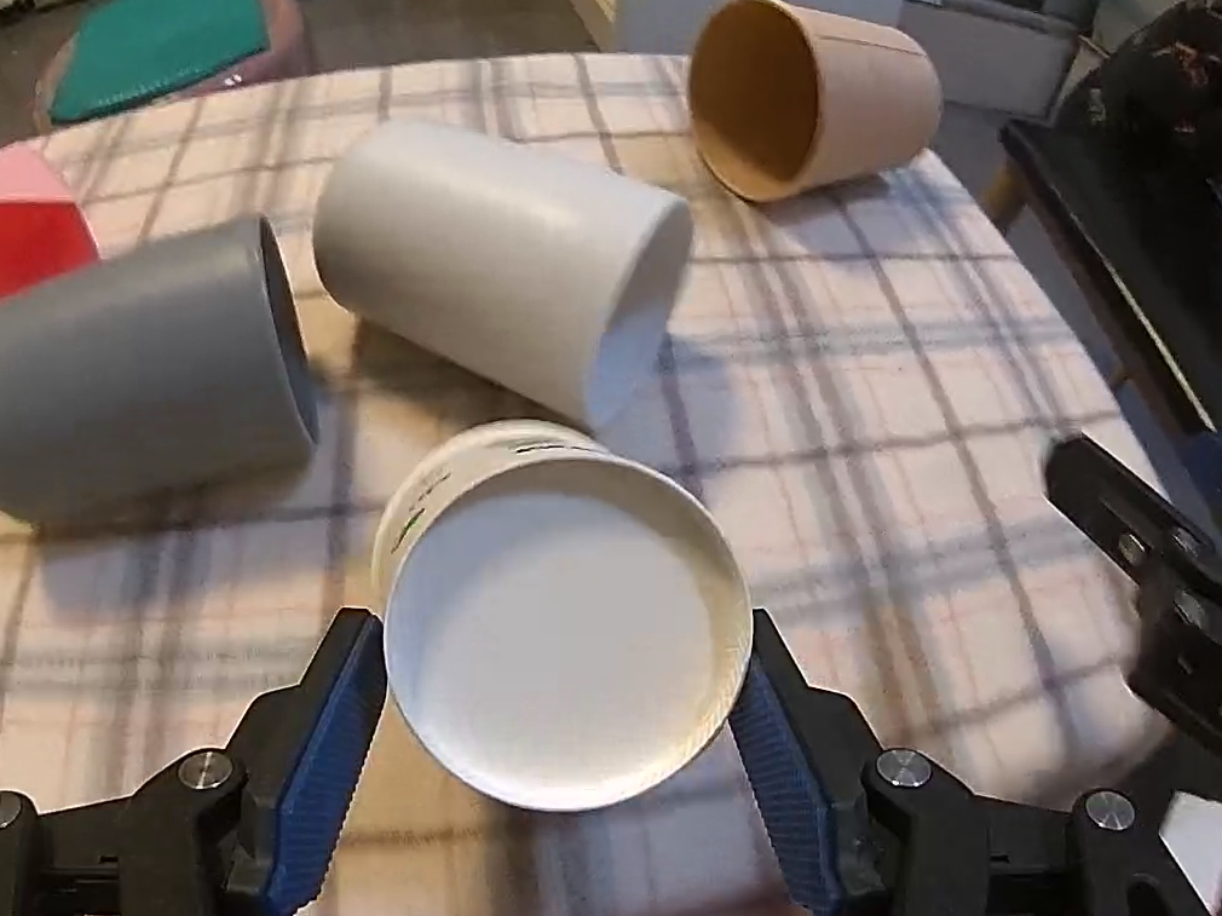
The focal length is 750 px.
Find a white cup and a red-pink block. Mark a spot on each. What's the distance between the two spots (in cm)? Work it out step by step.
White cup: at (495, 281), depth ≈ 18.7 cm
Red-pink block: at (17, 232), depth ≈ 20.6 cm
Gap across the image ≈ 17.7 cm
Depth gap = 20.6 - 18.7 = 1.9 cm
Total distance = √(gap across the image² + depth gap²) = √(17.7² + 1.9²) = 17.8 cm
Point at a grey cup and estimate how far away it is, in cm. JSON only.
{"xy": [132, 372], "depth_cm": 16.1}
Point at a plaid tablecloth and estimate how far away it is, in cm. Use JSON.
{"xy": [882, 384], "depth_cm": 24.3}
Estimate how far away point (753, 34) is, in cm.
27.7
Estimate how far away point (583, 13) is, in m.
1.54
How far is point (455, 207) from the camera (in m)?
0.19
